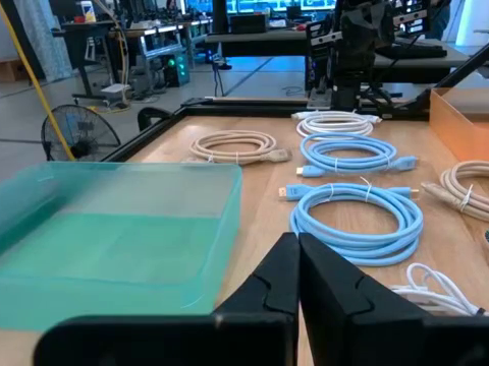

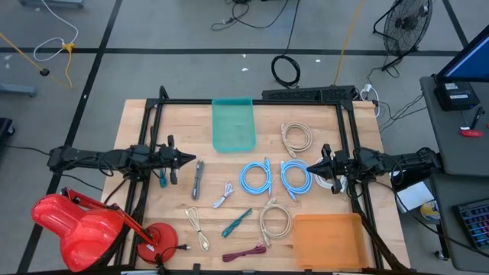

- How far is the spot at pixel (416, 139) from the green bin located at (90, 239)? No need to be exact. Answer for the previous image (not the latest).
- 53 centimetres.
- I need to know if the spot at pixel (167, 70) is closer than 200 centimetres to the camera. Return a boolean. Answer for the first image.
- False
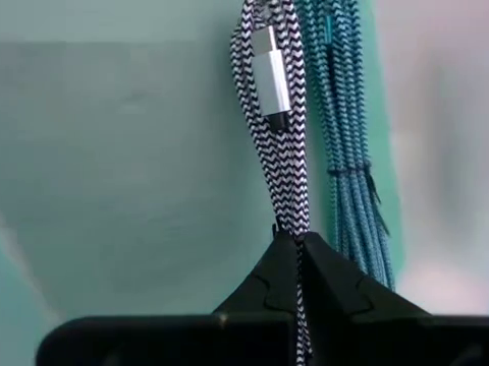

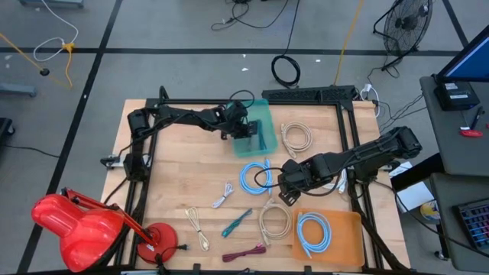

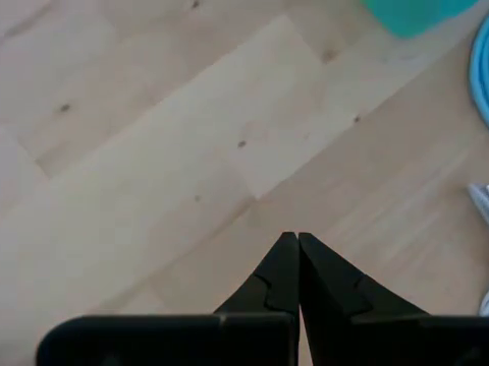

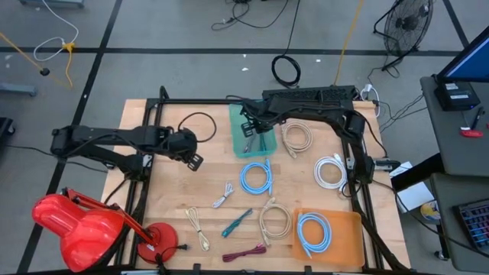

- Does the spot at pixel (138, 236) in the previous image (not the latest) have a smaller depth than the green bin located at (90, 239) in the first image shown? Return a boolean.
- True
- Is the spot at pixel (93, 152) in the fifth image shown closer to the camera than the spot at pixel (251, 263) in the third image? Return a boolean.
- False
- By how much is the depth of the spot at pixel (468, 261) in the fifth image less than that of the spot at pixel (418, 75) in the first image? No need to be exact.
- 71 centimetres.
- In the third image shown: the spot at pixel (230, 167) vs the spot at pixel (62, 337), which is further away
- The spot at pixel (230, 167).
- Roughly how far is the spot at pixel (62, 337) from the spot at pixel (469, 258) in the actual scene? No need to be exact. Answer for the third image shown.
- 28 centimetres.
